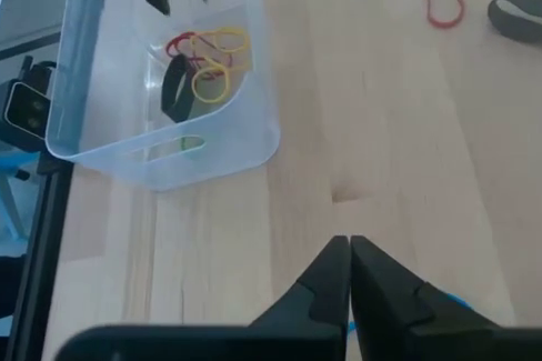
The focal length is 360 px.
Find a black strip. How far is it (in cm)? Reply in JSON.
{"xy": [23, 356], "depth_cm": 26.8}
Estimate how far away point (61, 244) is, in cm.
29.8
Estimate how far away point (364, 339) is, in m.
0.088
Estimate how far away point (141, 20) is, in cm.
37.1
